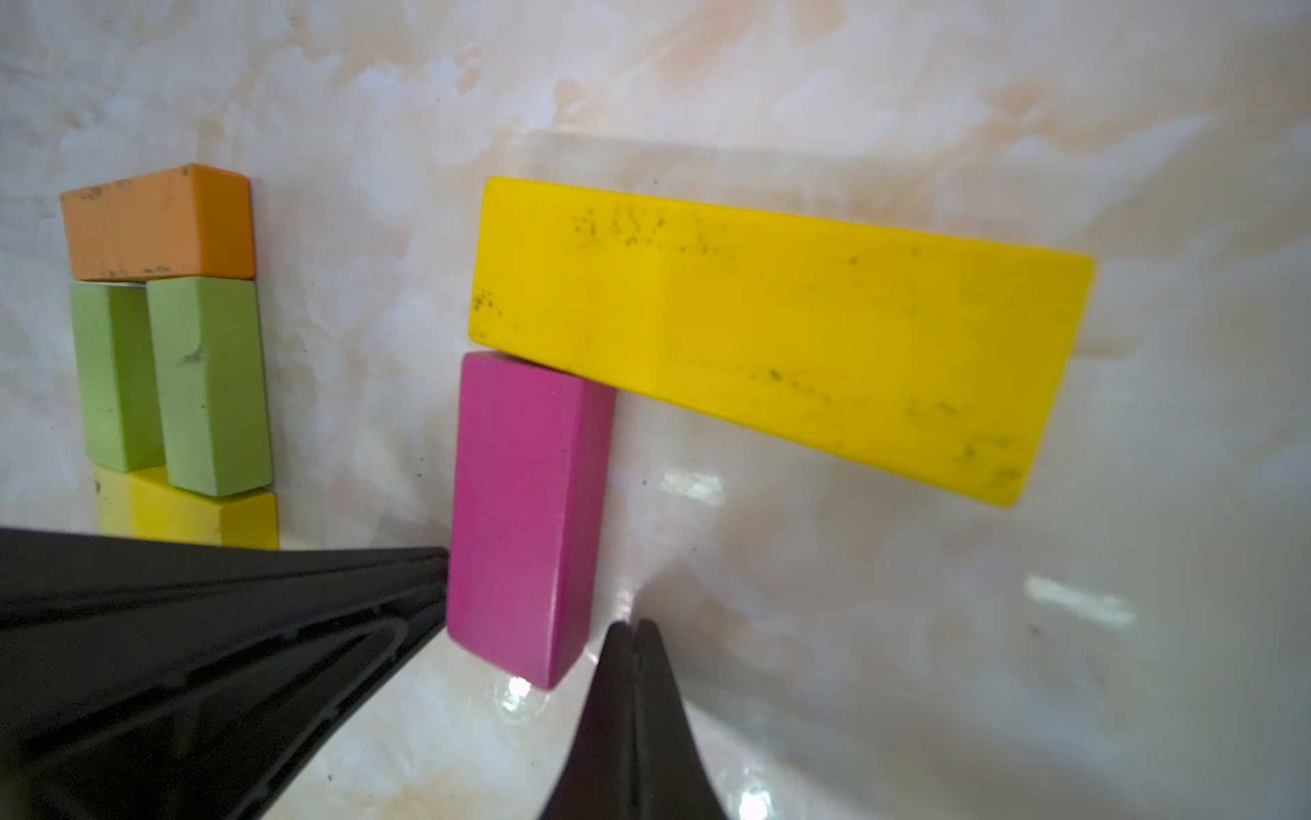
Taking its longest dimension, the pink block near (534, 414) measures about 59 mm.
Of the orange block near (157, 226) and the pink block near (534, 414), the one with the larger depth is the orange block.
The vector from the lime green block near (202, 309) to the orange block near (157, 226) has a length of 31 mm.
Edge to edge, the lime green block near (202, 309) spans 31 mm.
For the pink block near (534, 414), the width is 30 mm.
